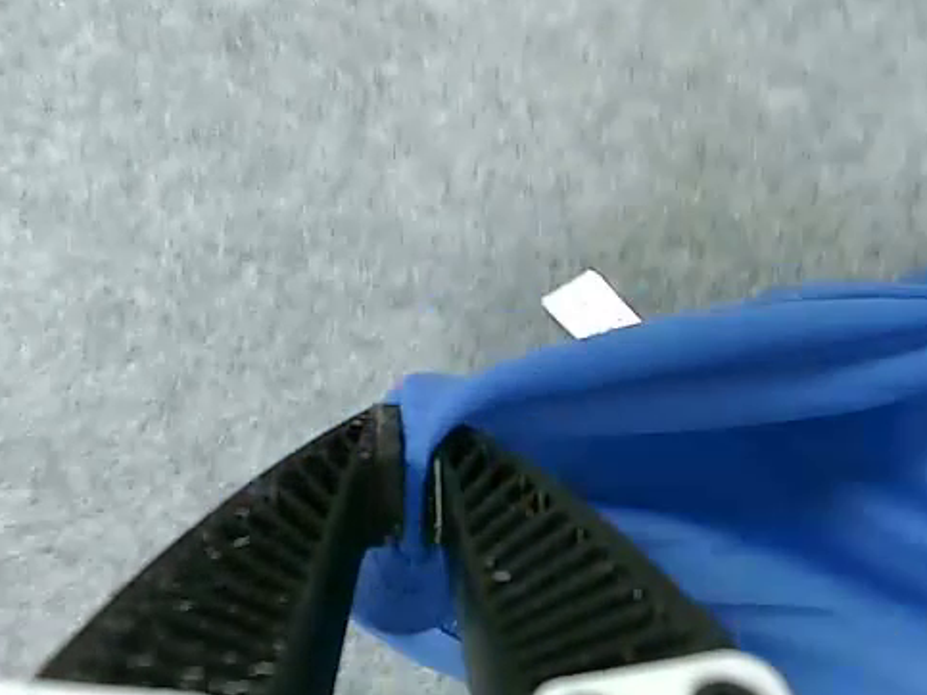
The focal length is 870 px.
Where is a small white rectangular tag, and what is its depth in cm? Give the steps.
Position in the image: (586, 306)
Edges: (566, 331), (613, 289)
Apparent size = sqrt((613 - 566)^2 + (331 - 289)^2) = 63 px
True size: about 2.1 cm
Distance from the camera = focal length * true size / apparent size = 870 * 2.1 / 63 = 29.0 cm
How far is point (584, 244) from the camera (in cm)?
28.5
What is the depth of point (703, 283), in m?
0.28
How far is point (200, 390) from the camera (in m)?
0.27
